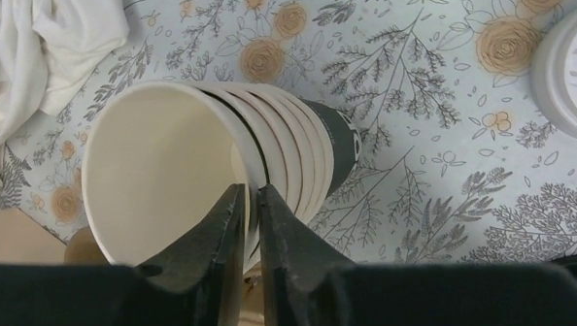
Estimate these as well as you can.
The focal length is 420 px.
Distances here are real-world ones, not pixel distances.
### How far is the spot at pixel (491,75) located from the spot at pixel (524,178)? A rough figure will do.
~74 mm

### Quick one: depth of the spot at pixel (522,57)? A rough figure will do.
~294 mm

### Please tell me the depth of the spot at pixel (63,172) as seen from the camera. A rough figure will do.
~428 mm

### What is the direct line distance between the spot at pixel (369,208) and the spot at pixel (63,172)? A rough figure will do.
~317 mm

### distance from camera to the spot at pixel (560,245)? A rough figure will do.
~295 mm

